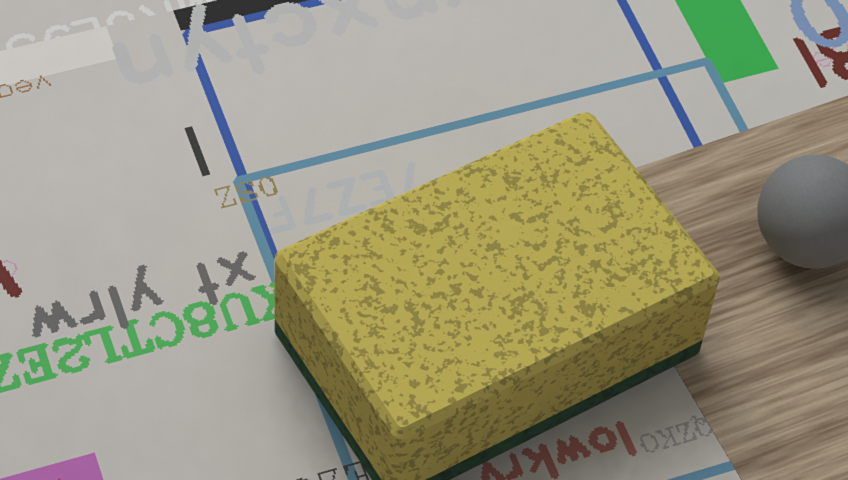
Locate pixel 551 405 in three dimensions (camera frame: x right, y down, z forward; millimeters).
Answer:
(33, 43, 621)

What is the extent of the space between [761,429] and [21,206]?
212 millimetres

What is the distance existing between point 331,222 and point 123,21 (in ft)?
0.308

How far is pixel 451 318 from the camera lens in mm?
607

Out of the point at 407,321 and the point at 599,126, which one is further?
the point at 599,126

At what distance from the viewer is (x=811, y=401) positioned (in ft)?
2.107

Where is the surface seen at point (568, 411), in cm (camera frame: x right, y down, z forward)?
(3.8, 4.5, 63.0)

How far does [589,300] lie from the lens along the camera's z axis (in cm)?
61.2

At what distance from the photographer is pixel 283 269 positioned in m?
0.615

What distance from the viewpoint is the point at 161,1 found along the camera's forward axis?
711 mm

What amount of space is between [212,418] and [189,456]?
13 mm

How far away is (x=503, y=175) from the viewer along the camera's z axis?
634 millimetres

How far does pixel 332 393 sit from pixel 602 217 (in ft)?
0.276

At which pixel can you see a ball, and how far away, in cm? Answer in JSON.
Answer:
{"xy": [806, 211], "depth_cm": 64.4}

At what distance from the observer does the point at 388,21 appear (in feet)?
2.332

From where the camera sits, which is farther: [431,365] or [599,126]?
[599,126]

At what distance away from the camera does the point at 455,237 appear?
62.1 cm

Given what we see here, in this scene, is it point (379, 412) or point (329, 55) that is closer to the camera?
point (379, 412)
